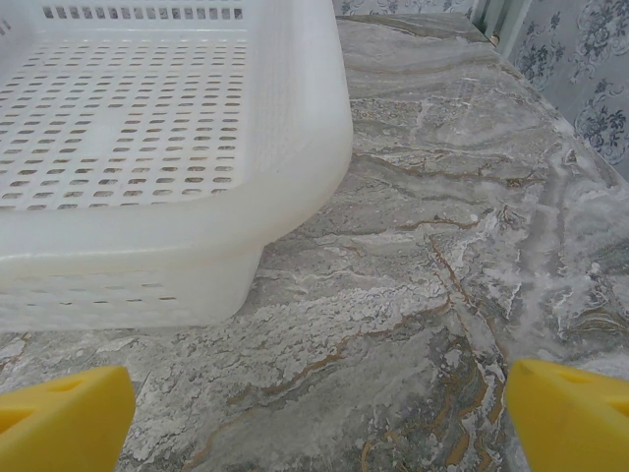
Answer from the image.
In camera coordinates, point (135, 123) has a depth of 24.8 centimeters.
Ranking point (202, 133) and point (361, 360) by depth, the farther comes out as point (202, 133).
Looking through the camera, point (405, 164) is about 24.1 centimeters away.
Seen from the camera, point (285, 435) lies at a depth of 14.1 centimeters.
